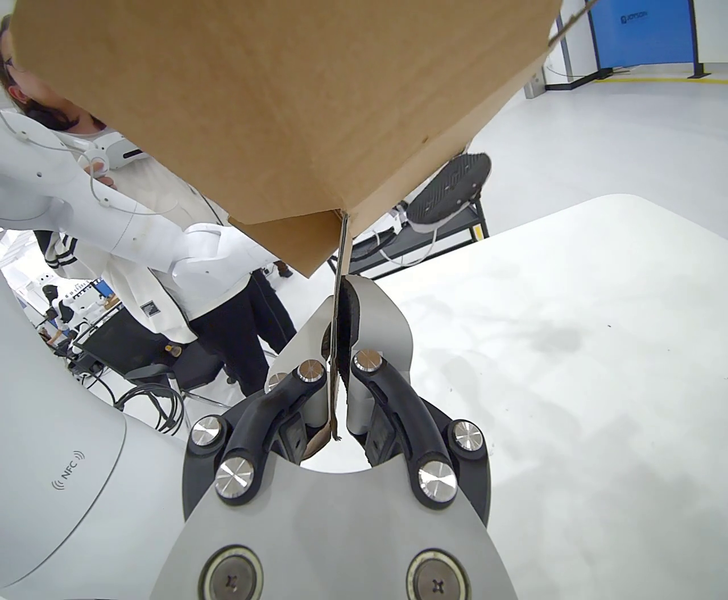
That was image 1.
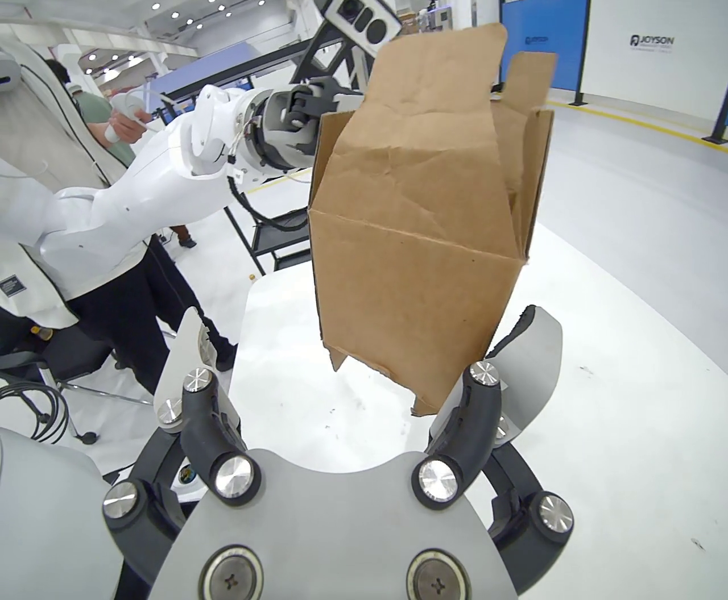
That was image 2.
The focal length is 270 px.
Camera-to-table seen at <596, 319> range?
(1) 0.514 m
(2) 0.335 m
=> (2) 0.335 m
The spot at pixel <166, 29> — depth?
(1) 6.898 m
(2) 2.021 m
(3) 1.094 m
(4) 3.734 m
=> (4) 3.734 m
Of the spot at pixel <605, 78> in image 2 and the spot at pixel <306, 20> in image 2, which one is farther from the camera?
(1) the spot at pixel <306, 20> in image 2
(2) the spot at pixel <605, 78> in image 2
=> (1) the spot at pixel <306, 20> in image 2
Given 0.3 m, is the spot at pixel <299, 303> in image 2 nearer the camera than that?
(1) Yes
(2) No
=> (2) No
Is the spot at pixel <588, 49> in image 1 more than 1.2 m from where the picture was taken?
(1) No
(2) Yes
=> (2) Yes
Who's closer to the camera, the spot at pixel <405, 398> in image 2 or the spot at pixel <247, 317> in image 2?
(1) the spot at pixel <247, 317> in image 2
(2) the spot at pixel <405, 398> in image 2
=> (2) the spot at pixel <405, 398> in image 2
